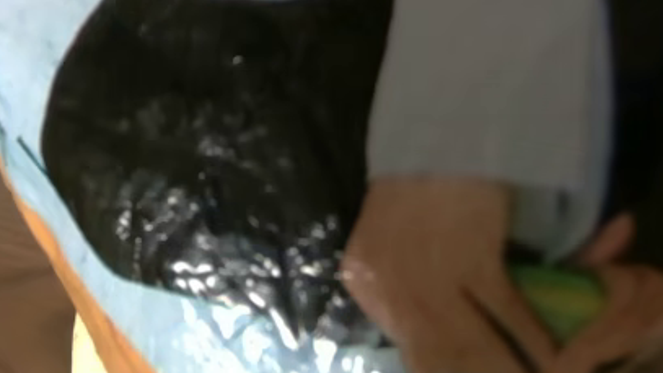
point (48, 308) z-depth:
0.298 m
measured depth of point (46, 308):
0.298 m
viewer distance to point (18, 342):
0.289 m
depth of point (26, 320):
0.296 m
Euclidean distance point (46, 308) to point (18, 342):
0.025 m
